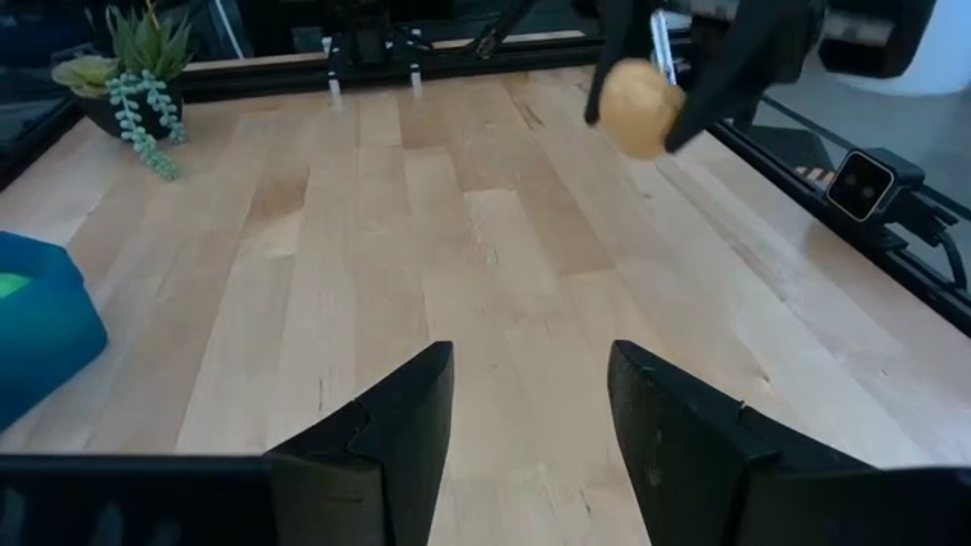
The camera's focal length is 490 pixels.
The blue tupperware @ 52,328 is located 0.304 m from the end effector's fingertips.
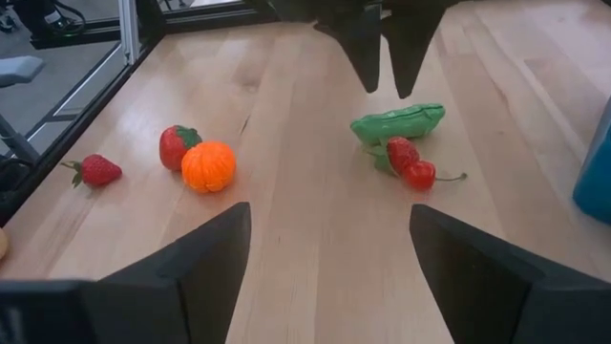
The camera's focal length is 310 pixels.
The green pea pod @ 410,122 is located 0.222 m from the end effector's fingertips.
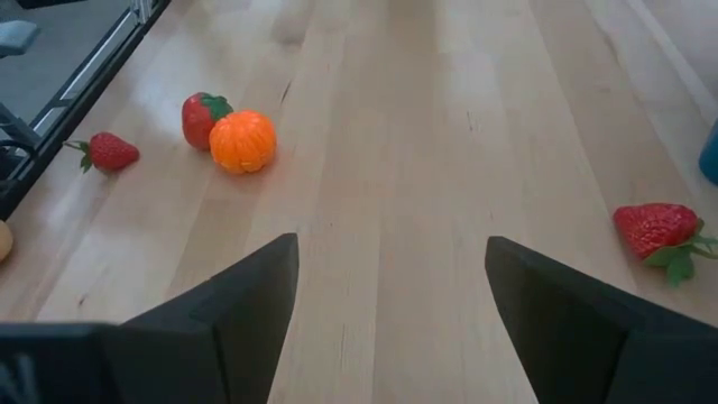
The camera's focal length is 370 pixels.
The strawberry @ 659,226 is located 0.170 m from the end effector's fingertips.
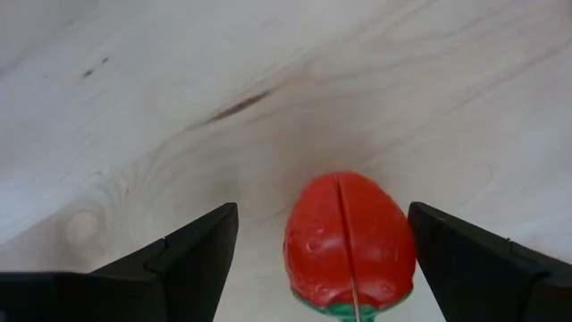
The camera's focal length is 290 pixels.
The red fruit @ 349,241 is located 0.033 m from the end effector's fingertips.
